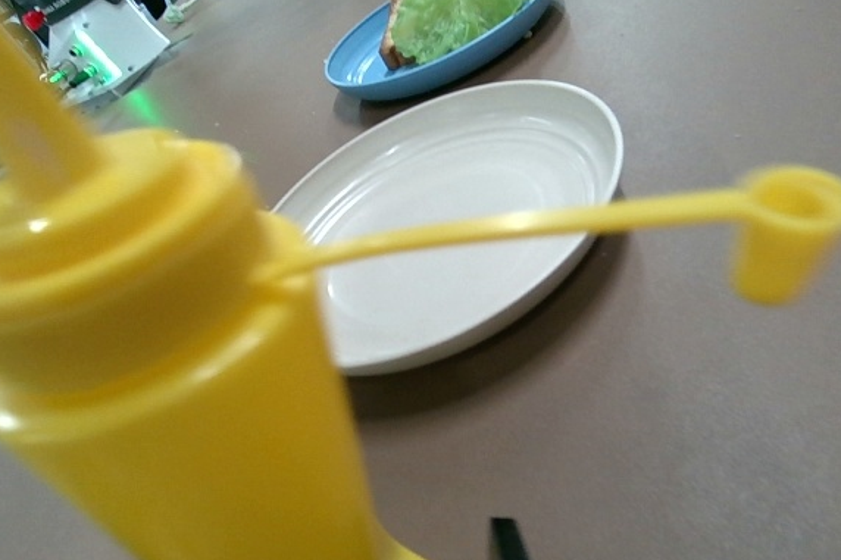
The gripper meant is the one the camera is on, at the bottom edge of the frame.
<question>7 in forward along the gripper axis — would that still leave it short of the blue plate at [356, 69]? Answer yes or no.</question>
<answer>Yes.</answer>
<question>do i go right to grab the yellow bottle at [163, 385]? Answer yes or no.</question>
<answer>No.</answer>
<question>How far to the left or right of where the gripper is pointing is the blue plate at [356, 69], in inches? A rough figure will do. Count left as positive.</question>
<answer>+2</answer>
